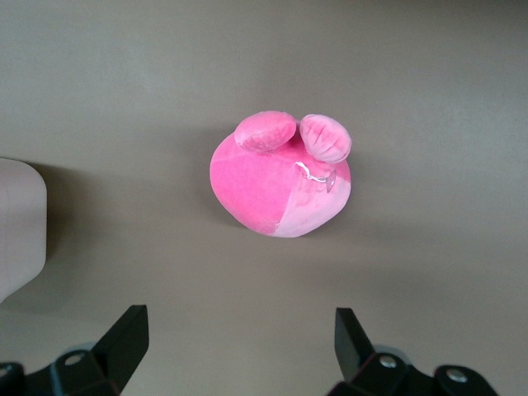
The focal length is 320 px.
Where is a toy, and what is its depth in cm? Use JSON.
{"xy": [279, 172], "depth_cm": 34.7}
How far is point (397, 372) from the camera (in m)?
0.10
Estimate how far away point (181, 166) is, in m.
0.49
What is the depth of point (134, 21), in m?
0.45
